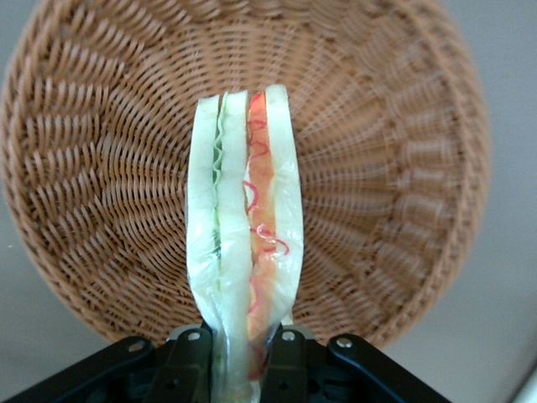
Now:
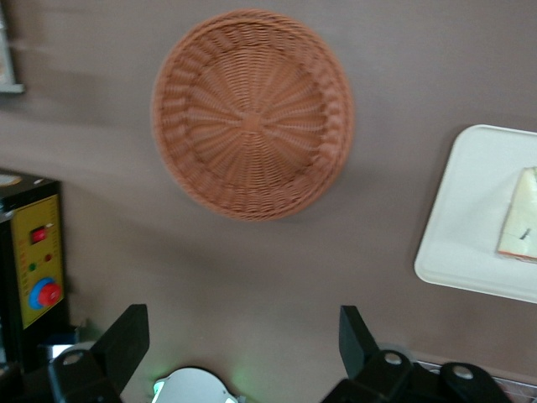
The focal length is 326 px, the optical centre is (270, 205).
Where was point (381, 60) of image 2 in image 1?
[525, 95]
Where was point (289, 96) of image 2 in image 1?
[331, 142]
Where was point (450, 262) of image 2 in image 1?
out of view
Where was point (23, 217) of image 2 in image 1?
out of view
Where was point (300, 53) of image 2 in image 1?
[379, 53]
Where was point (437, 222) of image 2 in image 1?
out of view
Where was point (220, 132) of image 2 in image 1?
[171, 193]
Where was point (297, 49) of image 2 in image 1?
[375, 42]
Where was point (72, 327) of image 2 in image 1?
out of view
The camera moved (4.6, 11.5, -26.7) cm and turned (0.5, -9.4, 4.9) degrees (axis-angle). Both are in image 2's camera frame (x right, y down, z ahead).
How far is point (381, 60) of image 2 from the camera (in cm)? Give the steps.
In image 1: (525, 95)
Lens distortion: small
With the camera's turn undone = (525, 95) rotated by (-0.5, 9.4, -4.9) degrees = (611, 54)
Parallax in x = 611 − 381 = 230 px
Pixels from centre = 611 − 270 = 341 px
Depth = (focal length × move right − pixels from centre × move ahead) / parallax = (326 × 4.6 − 341 × (-26.7)) / 230 = (1499.6 − (-9104.7)) / 230 = 10604.3 / 230 = 46.1 cm
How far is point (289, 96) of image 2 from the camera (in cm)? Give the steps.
In image 1: (331, 142)
Lens distortion: small
With the camera's turn undone = (331, 142) rotated by (-0.5, 9.4, -4.9) degrees = (383, 135)
Parallax in x = 383 − 289 = 94 px
Pixels from centre = 383 − 270 = 113 px
Depth = (focal length × move right − pixels from centre × move ahead) / parallax = (326 × 4.6 − 113 × (-26.7)) / 94 = (1499.6 − (-3017.1)) / 94 = 4516.7 / 94 = 48.0 cm
